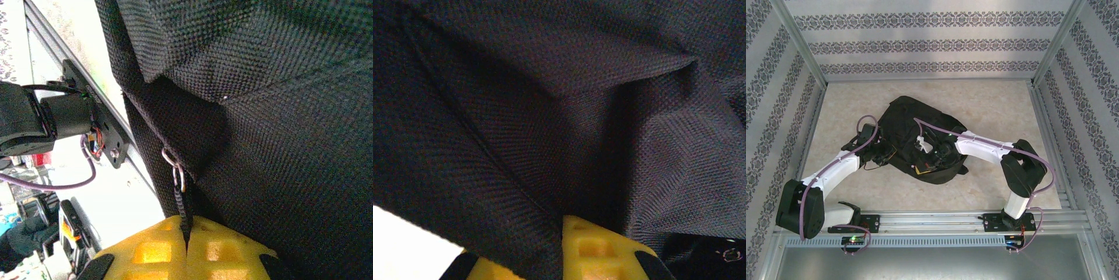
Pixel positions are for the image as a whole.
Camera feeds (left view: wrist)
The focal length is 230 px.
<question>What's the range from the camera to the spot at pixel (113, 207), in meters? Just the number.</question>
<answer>0.426</answer>
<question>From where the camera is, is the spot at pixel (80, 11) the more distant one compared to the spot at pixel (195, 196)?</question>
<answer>yes</answer>
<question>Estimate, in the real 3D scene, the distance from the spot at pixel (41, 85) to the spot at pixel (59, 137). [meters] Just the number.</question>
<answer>0.076</answer>
